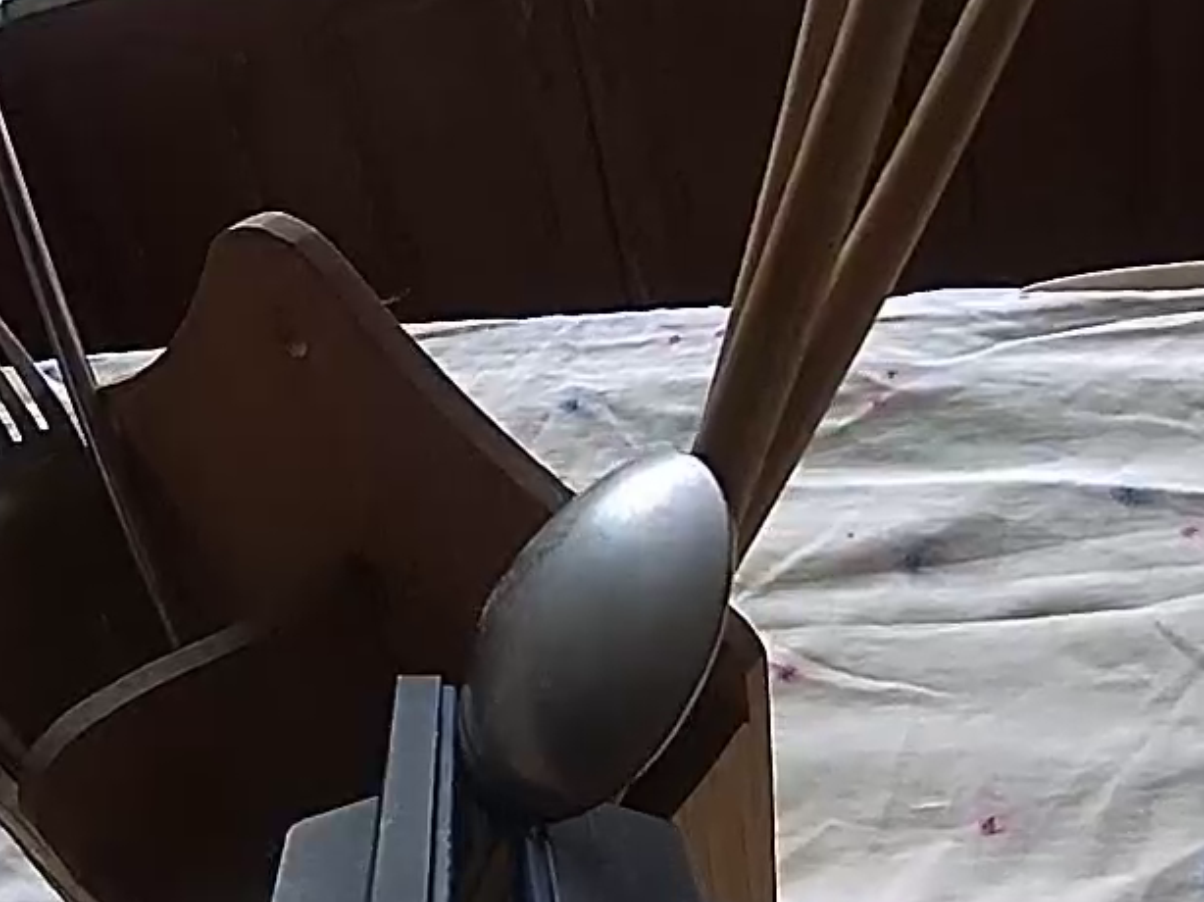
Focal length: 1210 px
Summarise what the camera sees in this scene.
A gripper is at the bottom of the view, right by the bowl of a shiny metal utensil. Around it are a brown wooden holder with a curved, peaked back, several long wooden sticks or handles, and a fork at the left edge. A wrinkled, pale spotted cloth lies behind, with a dark brown surface beyond it.
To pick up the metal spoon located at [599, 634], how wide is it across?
roughly 1.9 centimeters
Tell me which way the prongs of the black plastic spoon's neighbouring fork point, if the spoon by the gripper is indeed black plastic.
The spoon by the gripper is not black plastic; it is shiny, silver-coloured metal.
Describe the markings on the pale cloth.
The cloth is whitish with small, scattered red and dark blue spots.
